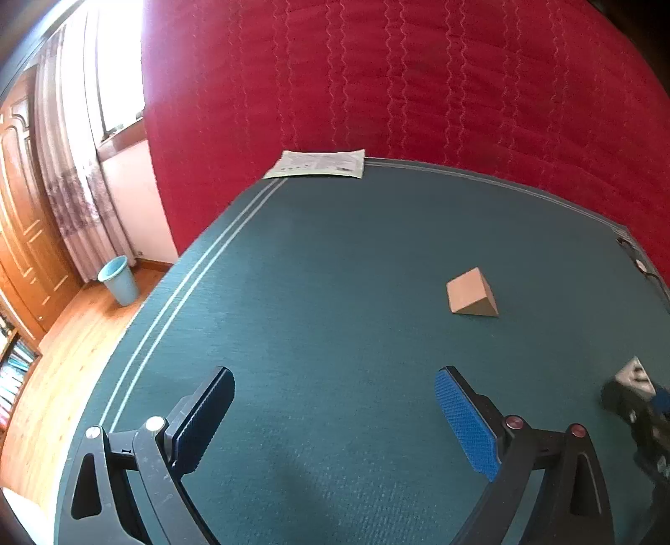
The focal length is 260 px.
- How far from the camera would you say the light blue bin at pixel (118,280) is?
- It's about 1.067 m away.
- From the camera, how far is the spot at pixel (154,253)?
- Its depth is about 1.291 m.
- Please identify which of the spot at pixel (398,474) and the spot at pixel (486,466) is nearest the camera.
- Should be the spot at pixel (486,466).
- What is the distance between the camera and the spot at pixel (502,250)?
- Roughly 0.217 m from the viewpoint.
